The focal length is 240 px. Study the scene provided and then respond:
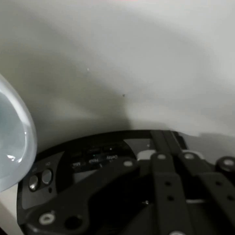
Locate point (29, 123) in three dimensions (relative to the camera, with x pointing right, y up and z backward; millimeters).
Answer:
(-54, -4, -148)

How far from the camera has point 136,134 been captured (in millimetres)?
194

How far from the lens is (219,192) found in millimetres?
91

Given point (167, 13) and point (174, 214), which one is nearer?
point (174, 214)

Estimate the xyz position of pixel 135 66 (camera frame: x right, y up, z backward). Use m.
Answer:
(0.012, 0.034, -0.163)

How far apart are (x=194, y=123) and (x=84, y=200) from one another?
5.00 inches

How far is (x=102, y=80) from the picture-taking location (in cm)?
16.9

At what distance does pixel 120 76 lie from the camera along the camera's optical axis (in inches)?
6.57

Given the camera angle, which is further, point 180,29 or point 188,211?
point 180,29

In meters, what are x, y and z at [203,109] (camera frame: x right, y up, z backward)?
(0.066, 0.007, -0.184)

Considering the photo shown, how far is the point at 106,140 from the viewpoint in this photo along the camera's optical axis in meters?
0.193

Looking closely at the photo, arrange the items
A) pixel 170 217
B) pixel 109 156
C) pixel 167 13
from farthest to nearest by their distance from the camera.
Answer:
pixel 109 156 > pixel 167 13 > pixel 170 217

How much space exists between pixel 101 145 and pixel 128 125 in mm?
27

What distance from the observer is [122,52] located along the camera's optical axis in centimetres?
15.7

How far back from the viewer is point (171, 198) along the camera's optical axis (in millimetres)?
89

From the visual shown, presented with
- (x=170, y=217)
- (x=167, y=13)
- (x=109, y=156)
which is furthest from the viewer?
(x=109, y=156)

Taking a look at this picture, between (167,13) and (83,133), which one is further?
(83,133)

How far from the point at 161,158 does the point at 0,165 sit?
12.6cm

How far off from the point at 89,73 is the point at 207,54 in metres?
0.080

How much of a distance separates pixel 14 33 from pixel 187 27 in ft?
0.350

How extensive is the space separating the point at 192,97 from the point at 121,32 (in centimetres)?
7.2

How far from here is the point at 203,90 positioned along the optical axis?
174 millimetres

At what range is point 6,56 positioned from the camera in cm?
15.8
